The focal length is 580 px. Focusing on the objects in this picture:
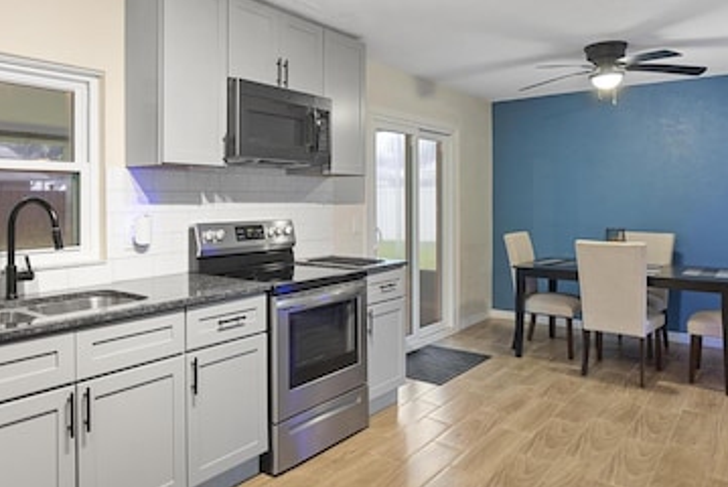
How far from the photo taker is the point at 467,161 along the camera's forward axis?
5.99 metres

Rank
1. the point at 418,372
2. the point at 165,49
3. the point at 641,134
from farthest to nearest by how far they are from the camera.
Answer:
the point at 641,134 → the point at 418,372 → the point at 165,49

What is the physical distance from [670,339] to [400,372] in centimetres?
300

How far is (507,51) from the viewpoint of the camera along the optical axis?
438 cm

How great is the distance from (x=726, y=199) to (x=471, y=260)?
7.66ft

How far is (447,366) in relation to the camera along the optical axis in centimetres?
475

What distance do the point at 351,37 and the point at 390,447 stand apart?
2622 mm

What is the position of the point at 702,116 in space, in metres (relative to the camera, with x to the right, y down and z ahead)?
(3.03, -1.15, 5.29)

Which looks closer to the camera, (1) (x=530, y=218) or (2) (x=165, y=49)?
(2) (x=165, y=49)

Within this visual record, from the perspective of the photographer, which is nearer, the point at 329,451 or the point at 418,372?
the point at 329,451

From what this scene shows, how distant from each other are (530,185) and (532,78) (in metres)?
1.32

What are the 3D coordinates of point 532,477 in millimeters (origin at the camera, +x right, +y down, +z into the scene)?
(807, 1122, 2927)

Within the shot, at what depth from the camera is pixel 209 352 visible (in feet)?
8.46

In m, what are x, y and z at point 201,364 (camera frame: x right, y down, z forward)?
(-0.71, 0.52, 2.54)

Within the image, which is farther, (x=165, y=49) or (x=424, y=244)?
(x=424, y=244)

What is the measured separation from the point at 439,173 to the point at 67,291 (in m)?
3.87

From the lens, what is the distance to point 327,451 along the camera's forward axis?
3.19 meters

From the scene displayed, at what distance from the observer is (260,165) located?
11.0ft

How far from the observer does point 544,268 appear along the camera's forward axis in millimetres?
4916

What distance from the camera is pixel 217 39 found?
2.96 meters

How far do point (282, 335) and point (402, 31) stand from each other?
2.20 metres

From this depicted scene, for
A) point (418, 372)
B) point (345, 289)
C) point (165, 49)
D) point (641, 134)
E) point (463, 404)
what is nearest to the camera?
point (165, 49)

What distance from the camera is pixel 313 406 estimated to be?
123 inches
